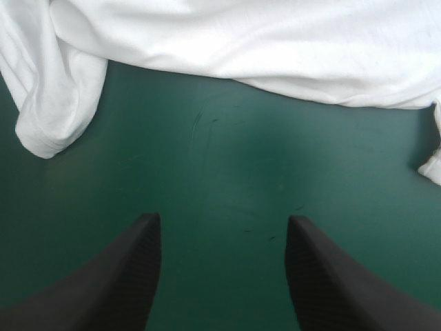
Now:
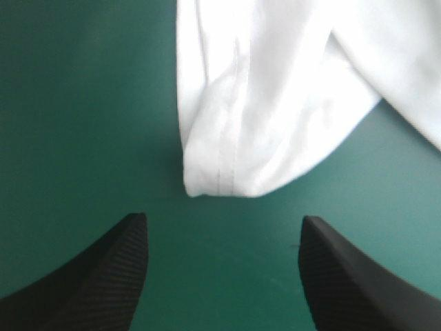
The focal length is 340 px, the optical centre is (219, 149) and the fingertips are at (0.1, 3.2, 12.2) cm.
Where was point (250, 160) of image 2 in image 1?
[46, 119]
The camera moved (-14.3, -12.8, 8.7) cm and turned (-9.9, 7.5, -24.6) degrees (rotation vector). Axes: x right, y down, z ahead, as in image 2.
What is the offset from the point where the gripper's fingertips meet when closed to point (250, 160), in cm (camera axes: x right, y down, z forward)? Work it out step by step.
Match in image 1: (46, 119)
Lens distortion: small
With the camera's turn undone = (46, 119) rotated by (9.9, -7.5, 24.6) degrees = (22, -35)
Disparity in x = 22 - 250 = -228 px
Pixels from centre = 22 - 219 = -197 px
Depth = (focal length × move right - pixels from centre × move ahead) / disparity = (340 × (-14.3) - (-197) × 8.7) / (-228) = (-4862 - (-1713.9)) / (-228) = -3148.1 / (-228) = 13.8 cm
Right of the camera = (x - centre x) × depth / focal length = (250 - 219) × 13.8 / 340 = 1.3 cm
Down from the camera = (y - centre y) × depth / focal length = (160 - 149) × 13.8 / 340 = 0.4 cm
From the fingertips = (right, down, depth) - fingertips = (1.3, 0.4, 13.8) - (0.1, 3.2, 12.2) = (1.2, -2.8, 1.6) cm
Would closing now pinch that exact spot? no
